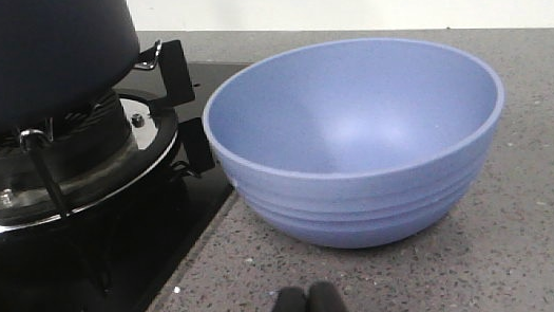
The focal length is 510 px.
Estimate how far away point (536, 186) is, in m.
0.298
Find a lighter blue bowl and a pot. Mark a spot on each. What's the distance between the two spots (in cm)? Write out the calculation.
Lighter blue bowl: pixel (350, 141), depth: about 33.0 cm
Pot: pixel (52, 34), depth: about 27.8 cm
Offset across the image: about 17.2 cm
Depth offset = 33.0 - 27.8 = 5.2 cm
Distance = sqrt(offset across the image^2 + depth offset^2) = sqrt(17.2^2 + 5.2^2) = 18.0 cm
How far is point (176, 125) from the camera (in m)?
0.386
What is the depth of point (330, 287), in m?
0.109
